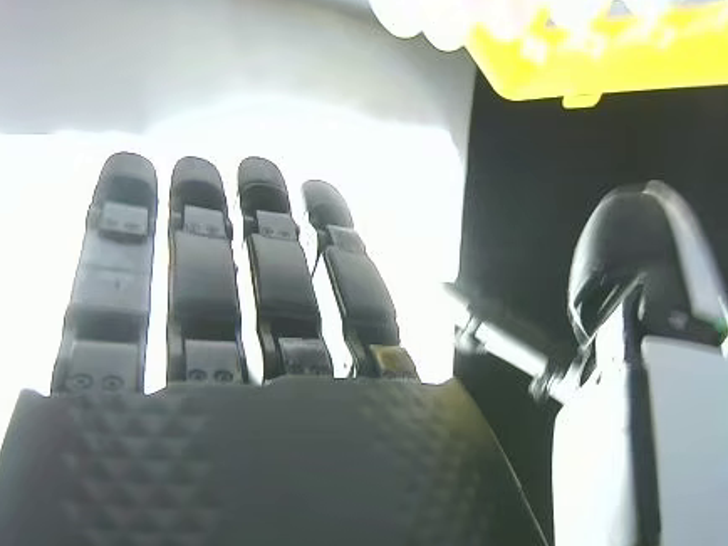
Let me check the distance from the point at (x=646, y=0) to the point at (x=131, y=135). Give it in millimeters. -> Best guess: 345 mm.
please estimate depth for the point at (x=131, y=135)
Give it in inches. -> It's about 16.2 in away.
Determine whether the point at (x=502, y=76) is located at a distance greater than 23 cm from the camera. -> yes
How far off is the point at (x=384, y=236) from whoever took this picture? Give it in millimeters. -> Roughly 551 mm.
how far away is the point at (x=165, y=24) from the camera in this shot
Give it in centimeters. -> Its depth is about 42.2 cm.
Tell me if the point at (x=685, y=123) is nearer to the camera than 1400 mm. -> yes
